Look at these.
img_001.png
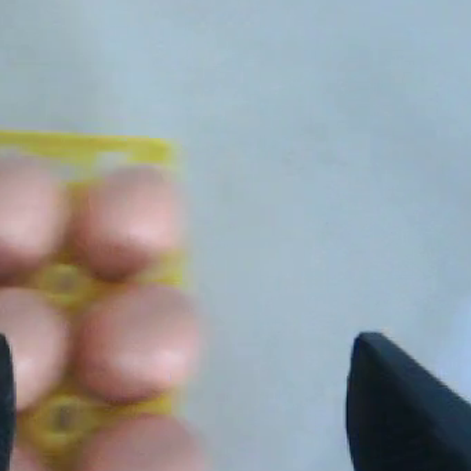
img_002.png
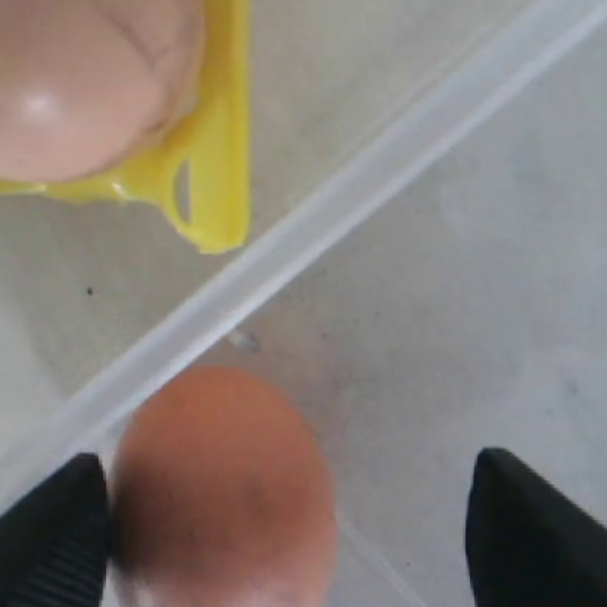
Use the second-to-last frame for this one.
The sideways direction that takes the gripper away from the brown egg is right.
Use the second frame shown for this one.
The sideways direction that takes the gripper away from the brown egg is right.
